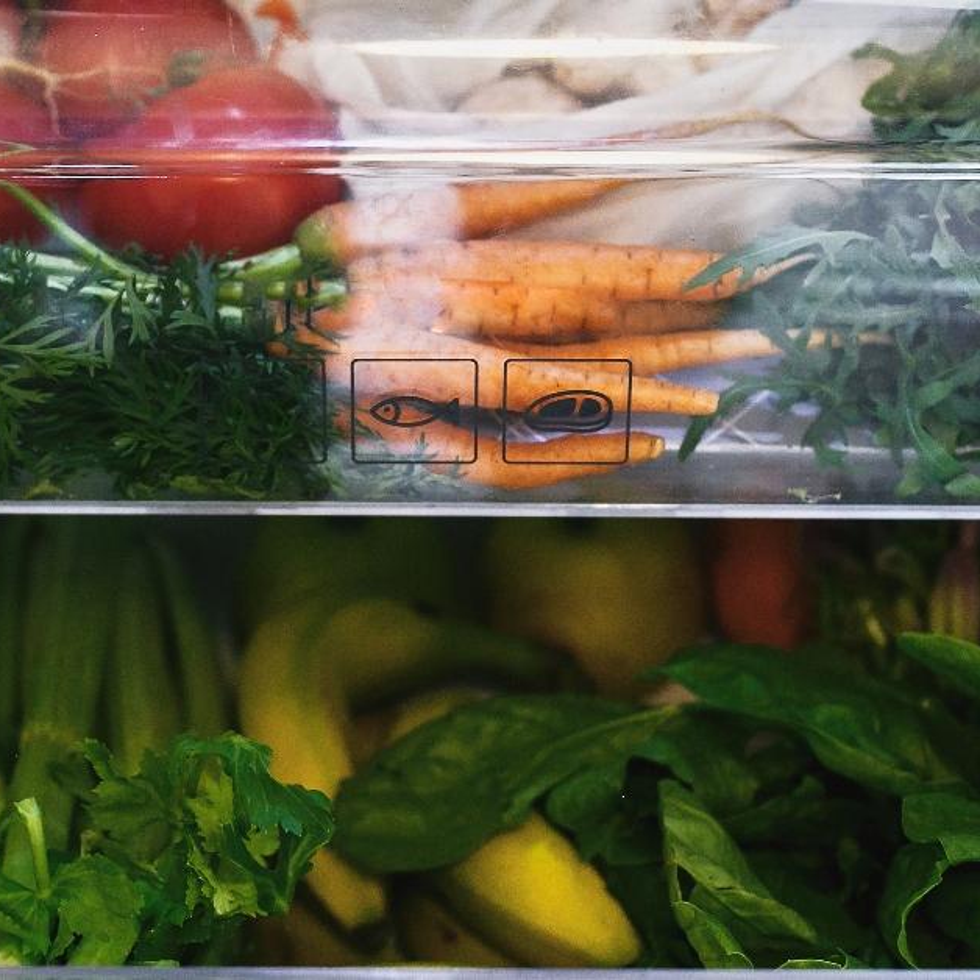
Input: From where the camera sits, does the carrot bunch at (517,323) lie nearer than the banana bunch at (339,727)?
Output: Yes
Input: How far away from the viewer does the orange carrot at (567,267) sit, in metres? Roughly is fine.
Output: 0.65 m
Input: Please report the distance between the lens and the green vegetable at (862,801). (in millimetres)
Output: 716 mm
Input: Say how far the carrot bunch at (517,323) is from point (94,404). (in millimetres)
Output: 110 mm
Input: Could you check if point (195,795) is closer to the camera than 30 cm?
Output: No
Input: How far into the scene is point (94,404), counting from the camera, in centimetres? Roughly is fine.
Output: 66 cm
